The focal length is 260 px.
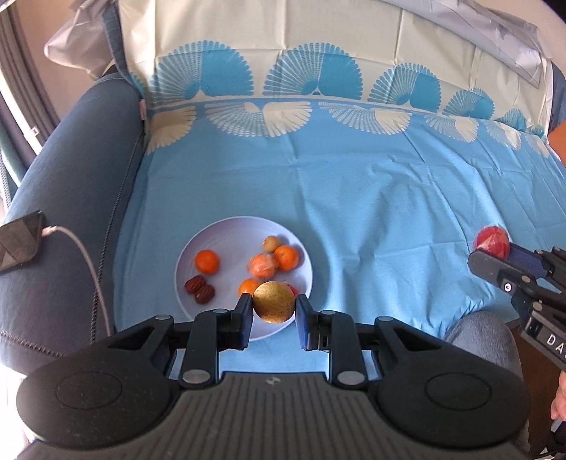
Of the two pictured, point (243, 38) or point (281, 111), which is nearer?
point (243, 38)

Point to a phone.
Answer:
(19, 244)

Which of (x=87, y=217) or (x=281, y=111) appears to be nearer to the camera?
(x=87, y=217)

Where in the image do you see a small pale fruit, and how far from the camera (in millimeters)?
(271, 243), 392 millimeters

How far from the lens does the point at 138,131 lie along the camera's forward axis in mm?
522

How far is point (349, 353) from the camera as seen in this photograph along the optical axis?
7.3cm

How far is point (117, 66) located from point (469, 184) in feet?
2.989

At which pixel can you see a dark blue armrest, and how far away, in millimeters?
[71, 184], 307 millimeters

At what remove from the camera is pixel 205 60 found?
0.508 metres

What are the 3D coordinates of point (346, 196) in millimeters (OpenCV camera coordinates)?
(132, -73, 475)

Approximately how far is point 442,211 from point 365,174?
0.181 m

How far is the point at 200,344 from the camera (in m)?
0.077

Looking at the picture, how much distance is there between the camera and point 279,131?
1.884 ft

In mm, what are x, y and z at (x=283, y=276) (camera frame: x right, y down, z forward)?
(12, 58, 382)

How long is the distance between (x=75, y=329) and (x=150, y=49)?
1.951ft

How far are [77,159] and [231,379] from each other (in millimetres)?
449

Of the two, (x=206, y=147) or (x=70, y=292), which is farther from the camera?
(x=206, y=147)

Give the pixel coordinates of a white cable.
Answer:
(85, 255)

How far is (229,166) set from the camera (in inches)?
20.06

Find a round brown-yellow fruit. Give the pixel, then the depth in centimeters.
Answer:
[274, 302], 14.1 centimeters

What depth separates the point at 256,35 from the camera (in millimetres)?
484

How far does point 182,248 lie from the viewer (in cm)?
40.1

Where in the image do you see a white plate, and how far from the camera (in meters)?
(191,255), 0.380 meters
